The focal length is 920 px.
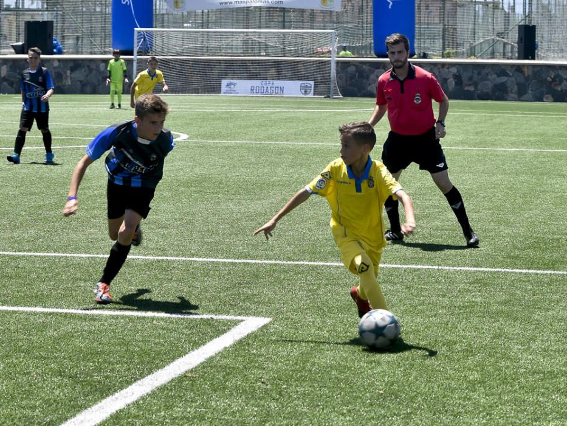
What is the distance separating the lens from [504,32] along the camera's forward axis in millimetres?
41847

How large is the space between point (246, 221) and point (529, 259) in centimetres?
330

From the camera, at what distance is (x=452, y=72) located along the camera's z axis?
126 feet

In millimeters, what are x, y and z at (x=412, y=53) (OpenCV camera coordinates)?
(5378, -6634, 38283)

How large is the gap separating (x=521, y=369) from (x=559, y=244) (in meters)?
4.23

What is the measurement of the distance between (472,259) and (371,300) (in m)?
2.84

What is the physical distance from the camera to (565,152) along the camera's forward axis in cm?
1760

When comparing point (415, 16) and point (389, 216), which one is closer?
point (389, 216)

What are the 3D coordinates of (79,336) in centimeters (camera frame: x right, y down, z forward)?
(-128, 77, 574)

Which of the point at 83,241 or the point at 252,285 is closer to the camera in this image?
the point at 252,285

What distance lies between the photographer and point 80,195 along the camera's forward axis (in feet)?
40.1

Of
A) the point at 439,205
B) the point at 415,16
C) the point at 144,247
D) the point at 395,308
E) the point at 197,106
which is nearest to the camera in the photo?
the point at 395,308

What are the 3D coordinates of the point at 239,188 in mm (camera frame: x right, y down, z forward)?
(-611, -335, 12797)

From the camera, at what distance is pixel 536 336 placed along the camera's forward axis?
584 centimetres

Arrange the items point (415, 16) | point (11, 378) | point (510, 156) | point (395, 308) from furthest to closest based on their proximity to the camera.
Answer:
point (415, 16)
point (510, 156)
point (395, 308)
point (11, 378)

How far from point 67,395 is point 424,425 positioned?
1777 mm

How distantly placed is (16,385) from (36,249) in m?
3.95

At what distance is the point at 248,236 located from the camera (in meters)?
9.42

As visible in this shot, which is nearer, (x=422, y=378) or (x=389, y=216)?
(x=422, y=378)

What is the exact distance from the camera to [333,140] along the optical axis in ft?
64.5

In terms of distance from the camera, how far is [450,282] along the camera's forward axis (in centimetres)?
745

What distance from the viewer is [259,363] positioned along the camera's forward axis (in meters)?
5.20

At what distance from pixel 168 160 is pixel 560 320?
10450 mm
